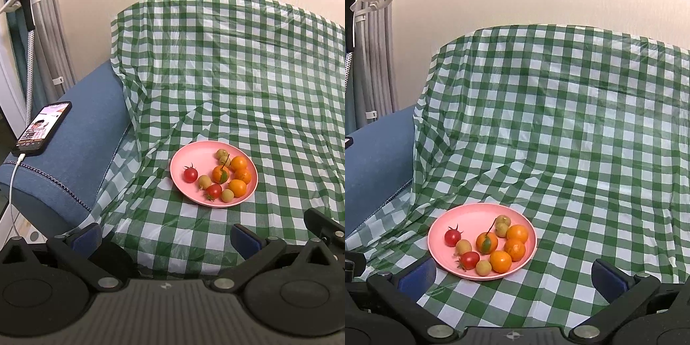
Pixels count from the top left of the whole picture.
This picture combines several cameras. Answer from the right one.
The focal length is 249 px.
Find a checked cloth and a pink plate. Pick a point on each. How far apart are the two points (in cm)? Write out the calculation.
Checked cloth: at (616, 144), depth ≈ 65.4 cm
Pink plate: at (470, 218), depth ≈ 50.3 cm
Offset across the image ≈ 42.8 cm
Depth offset = 65.4 - 50.3 = 15.1 cm
Straight-line distance = √(offset across the image² + depth offset²) = √(42.8² + 15.1²) = 45.4 cm
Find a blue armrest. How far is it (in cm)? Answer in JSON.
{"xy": [350, 191], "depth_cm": 38.5}
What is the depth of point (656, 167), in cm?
61.4
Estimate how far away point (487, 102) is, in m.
0.717
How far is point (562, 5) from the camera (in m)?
0.669
